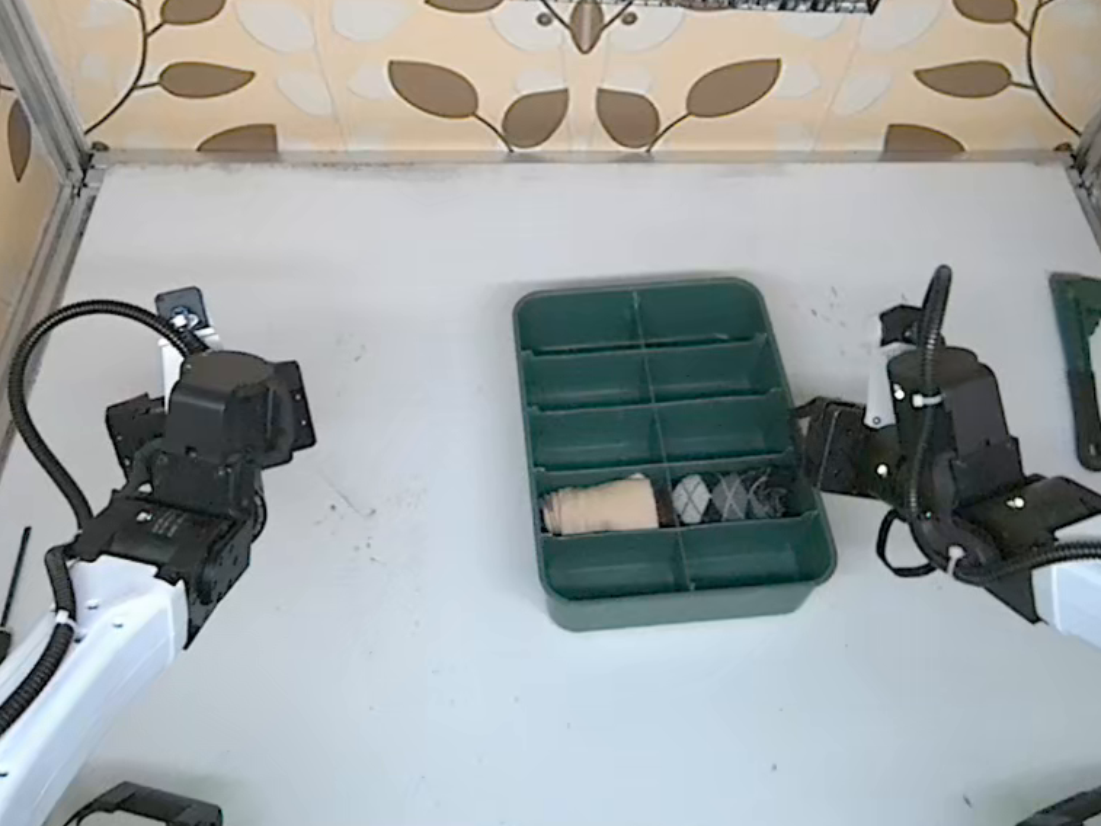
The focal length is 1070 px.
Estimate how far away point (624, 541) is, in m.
0.86
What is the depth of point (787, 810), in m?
0.81
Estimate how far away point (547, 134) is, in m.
1.25
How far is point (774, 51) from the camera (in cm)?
115.9
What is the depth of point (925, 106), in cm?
119.4
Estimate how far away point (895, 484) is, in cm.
73.3
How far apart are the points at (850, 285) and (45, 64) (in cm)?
89.4
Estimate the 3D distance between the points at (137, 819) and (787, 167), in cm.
90.5
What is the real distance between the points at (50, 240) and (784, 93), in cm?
84.1
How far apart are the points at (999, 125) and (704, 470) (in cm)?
60.9
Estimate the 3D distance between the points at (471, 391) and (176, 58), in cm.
48.6
